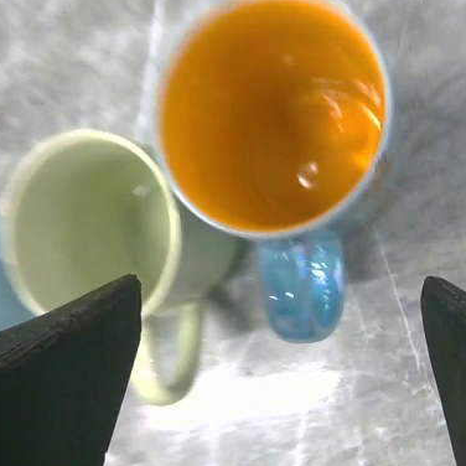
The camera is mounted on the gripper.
Q1. If the robot pushed the blue handle sideways toward the mug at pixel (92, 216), would it push to the left or right, as seen by the camera?
A1. left

Q2. A vertical partition drawn in the image halfway between the mug and the blue handle splits the picture in two. Which part holds the mug: right or left?
A2. left

